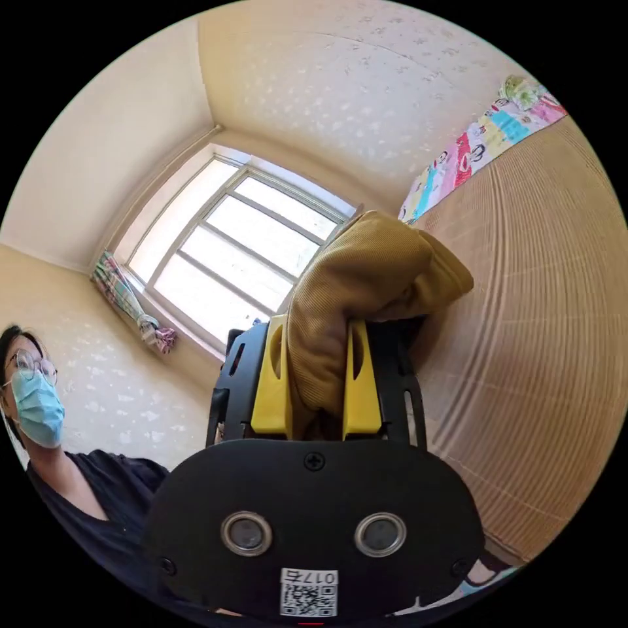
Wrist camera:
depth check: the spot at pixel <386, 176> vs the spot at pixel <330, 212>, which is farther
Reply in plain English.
the spot at pixel <330, 212>
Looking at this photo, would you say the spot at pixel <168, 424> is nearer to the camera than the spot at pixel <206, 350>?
yes
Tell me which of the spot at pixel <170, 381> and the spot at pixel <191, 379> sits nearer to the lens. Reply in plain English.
Looks like the spot at pixel <170, 381>.
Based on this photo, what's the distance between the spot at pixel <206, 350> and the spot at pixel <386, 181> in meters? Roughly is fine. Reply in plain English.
About 1.97 meters.
